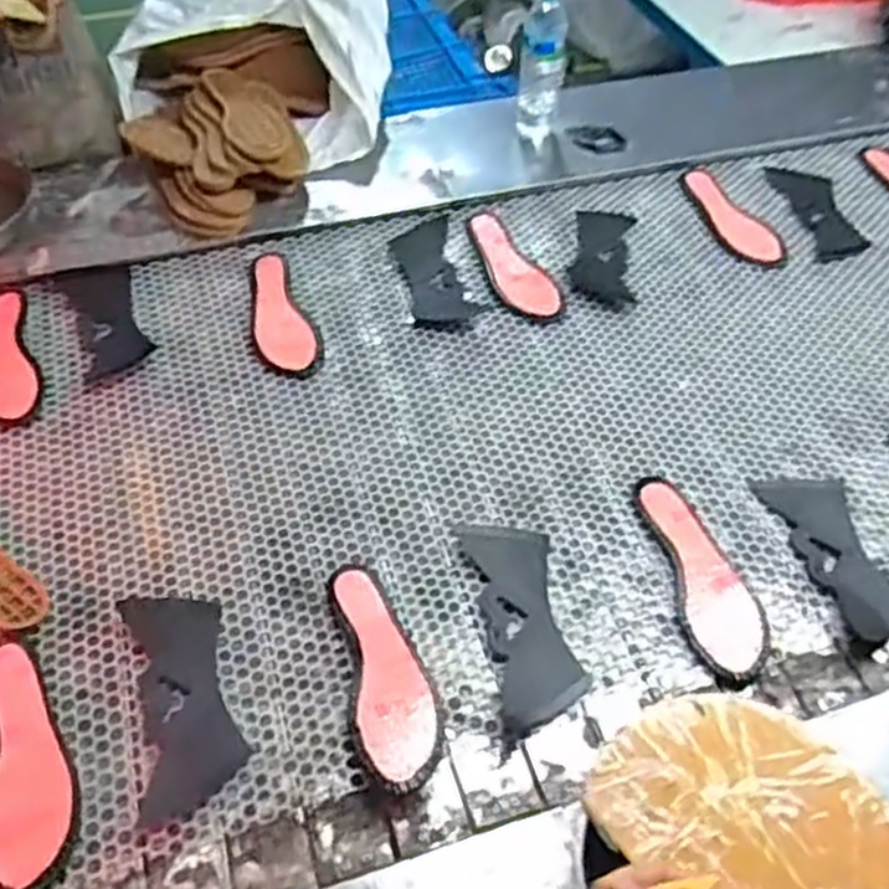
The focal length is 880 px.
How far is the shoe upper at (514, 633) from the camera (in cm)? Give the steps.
Opposite edges: (477, 526), (529, 735)
True span ≈ 20.7 cm
Span in pixels = √((529 - 477)² + (735 - 526)²) = 215 px
Depth = focal length · true span / span in pixels = 880 · 20.7 / 215 = 84.7 cm
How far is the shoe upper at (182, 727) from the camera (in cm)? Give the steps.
Opposite edges: (161, 597), (184, 819)
True span ≈ 20.3 cm
Span in pixels = √((184 - 161)² + (819 - 597)²) = 223 px
Depth = focal length · true span / span in pixels = 880 · 20.3 / 223 = 80.1 cm
